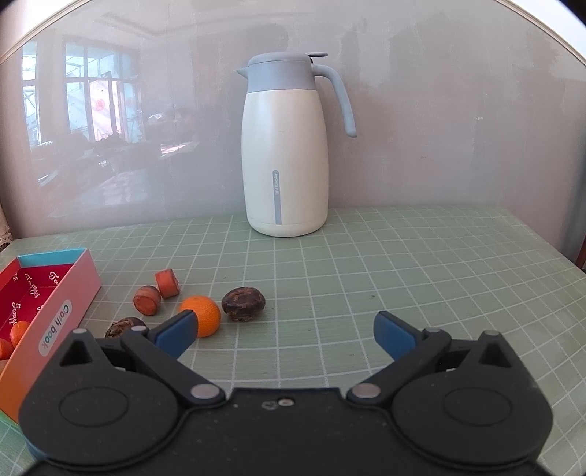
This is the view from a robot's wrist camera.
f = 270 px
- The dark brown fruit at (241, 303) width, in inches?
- Best guess: 1.4 inches.
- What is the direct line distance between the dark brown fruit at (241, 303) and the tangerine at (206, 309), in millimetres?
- Roughly 32 millimetres in a straight line.
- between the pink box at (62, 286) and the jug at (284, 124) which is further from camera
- The jug, I'd say.
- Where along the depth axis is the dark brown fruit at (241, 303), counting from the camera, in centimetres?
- Somewhere near 24.1 centimetres.
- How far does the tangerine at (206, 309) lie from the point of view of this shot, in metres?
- That's 0.229 metres.
